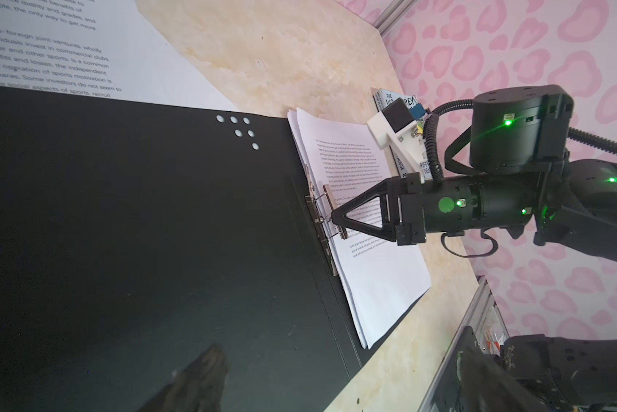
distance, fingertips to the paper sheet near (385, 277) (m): 0.29
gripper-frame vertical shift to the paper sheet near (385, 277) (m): down: 0.16
